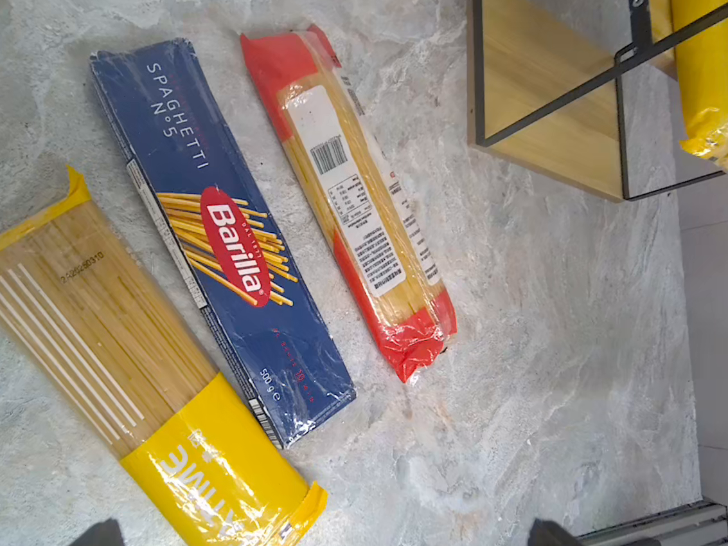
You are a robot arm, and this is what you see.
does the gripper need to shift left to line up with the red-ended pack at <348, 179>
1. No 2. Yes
1

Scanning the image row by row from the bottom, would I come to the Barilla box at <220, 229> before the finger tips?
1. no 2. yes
1

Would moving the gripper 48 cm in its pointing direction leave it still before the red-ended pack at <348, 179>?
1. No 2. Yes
1

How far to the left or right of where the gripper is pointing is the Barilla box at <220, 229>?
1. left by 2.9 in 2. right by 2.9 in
1

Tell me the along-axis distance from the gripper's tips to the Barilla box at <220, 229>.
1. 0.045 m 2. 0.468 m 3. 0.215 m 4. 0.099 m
3

